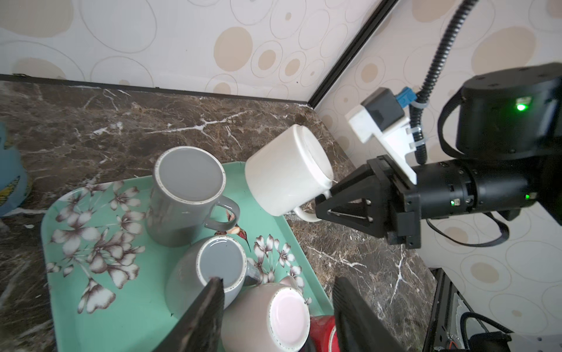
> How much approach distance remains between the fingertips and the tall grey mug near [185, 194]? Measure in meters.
0.11 m or so.
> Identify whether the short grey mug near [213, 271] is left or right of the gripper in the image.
Left, I think.
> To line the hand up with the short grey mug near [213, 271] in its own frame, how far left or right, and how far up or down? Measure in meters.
It's 0.06 m left and 0.08 m down.
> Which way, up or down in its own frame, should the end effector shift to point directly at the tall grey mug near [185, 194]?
You'd move down.
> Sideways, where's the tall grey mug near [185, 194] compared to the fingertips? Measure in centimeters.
Maybe 10 cm left.
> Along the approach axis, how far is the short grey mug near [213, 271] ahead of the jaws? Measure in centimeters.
It's 7 cm.
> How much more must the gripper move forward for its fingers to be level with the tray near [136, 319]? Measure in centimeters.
7 cm or so.
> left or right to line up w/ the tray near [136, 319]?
From what I can see, left.
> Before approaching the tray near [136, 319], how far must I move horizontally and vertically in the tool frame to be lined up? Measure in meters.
You'd move 0.16 m left and 0.14 m down.
